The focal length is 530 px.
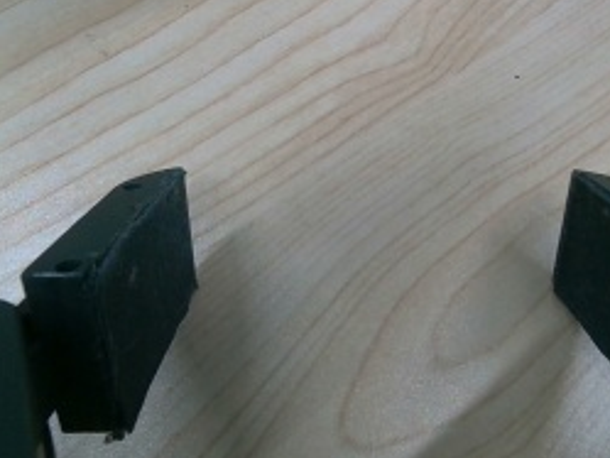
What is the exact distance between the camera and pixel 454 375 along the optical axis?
0.315 ft

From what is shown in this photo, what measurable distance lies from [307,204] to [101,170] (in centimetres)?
4.5

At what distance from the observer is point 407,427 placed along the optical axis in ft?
0.305

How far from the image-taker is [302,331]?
101 mm

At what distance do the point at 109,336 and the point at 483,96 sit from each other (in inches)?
3.75

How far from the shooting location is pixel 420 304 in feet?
0.334

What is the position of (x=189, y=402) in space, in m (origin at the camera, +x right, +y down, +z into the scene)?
(-0.020, 0.031, 0.097)

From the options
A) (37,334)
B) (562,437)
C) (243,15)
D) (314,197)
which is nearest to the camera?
(37,334)

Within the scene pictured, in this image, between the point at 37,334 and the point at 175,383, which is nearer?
the point at 37,334

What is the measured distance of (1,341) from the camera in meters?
0.062

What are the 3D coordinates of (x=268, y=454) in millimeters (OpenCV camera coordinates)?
(-6, 39, 93)

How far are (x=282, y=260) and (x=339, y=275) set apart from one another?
1.2 cm

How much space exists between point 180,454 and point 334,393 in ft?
0.093

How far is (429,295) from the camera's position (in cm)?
10.3

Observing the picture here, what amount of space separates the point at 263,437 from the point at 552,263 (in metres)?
0.065

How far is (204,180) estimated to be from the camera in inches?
4.51

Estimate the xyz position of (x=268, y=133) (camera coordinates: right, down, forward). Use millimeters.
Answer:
(-8, -21, 119)

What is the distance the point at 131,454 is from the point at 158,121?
0.225 feet

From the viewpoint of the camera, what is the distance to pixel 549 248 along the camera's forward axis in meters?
0.105

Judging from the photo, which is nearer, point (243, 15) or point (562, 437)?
point (562, 437)

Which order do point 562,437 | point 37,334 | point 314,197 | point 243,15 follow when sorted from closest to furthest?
point 37,334 < point 562,437 < point 314,197 < point 243,15

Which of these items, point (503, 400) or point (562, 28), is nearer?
point (503, 400)

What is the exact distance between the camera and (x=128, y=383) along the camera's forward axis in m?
0.073
